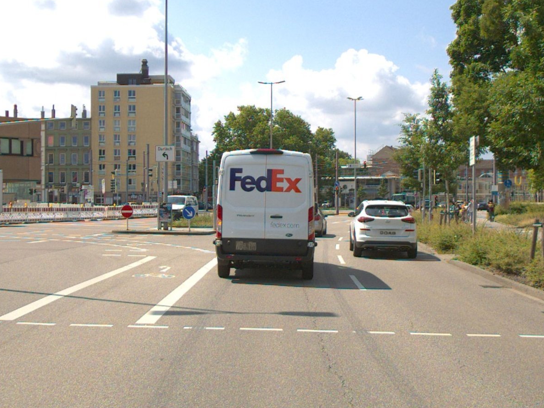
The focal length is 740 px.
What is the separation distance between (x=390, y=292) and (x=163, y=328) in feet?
17.9

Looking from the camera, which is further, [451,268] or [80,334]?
[451,268]

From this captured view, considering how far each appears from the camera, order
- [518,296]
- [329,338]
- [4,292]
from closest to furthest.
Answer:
[329,338], [4,292], [518,296]

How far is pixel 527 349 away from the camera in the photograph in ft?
27.1

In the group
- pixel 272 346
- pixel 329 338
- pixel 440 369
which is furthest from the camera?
pixel 329 338

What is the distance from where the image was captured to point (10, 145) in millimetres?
57496

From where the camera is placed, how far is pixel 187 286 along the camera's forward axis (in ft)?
44.9

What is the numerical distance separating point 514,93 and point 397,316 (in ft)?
20.8

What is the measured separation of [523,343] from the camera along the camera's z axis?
8634mm

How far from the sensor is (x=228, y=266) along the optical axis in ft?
49.8

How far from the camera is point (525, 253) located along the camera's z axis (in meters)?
16.6

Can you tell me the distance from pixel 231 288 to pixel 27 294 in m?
3.64

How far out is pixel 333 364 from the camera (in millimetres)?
7230

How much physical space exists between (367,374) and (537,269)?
28.1ft

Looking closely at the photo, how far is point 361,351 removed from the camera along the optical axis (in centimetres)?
802

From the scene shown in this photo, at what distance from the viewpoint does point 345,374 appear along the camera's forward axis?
22.5 ft

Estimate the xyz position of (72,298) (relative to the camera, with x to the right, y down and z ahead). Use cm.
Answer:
(-312, 141, 1152)

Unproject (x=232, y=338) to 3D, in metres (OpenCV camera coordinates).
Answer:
(-0.45, 1.47, 8.49)

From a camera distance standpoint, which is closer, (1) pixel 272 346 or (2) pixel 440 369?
(2) pixel 440 369

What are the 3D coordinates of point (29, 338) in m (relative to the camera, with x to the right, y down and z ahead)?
(-2.71, 1.44, 8.23)

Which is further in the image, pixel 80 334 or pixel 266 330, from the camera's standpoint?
pixel 266 330

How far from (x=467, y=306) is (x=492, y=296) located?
1.55 metres

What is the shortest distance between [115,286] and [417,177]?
26.4 m
